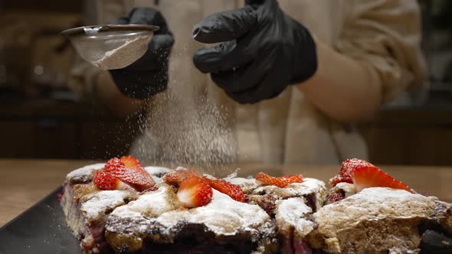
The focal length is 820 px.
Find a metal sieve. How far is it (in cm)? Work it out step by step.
Location: (111, 43)
Opposite edges: (73, 44), (150, 40)
Size in the image = √((150 − 73)² + (44 − 40)²) = 77 px
Real size ≈ 6.7 cm
Depth = focal length × real size ÷ size in the image = 820 × 6.7 ÷ 77 = 71.4 cm
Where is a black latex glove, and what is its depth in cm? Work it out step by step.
Location: (151, 61)
Opposite edges: (139, 98), (154, 9)
Size in the image = √((154 − 139)² + (98 − 9)²) = 90 px
Real size ≈ 8.6 cm
Depth = focal length × real size ÷ size in the image = 820 × 8.6 ÷ 90 = 78.4 cm
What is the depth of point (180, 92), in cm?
82.1
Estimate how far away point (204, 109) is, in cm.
80.8
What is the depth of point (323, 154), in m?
0.969
